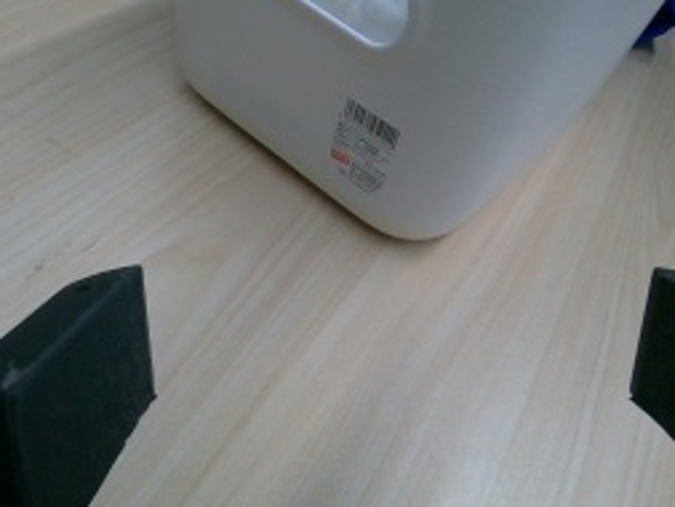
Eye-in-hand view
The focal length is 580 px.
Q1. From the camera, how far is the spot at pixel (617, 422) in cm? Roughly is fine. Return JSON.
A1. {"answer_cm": 23}

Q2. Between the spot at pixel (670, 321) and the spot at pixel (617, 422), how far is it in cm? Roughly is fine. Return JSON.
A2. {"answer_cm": 17}

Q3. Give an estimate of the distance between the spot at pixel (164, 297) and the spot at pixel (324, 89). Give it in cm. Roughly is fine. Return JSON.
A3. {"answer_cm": 10}

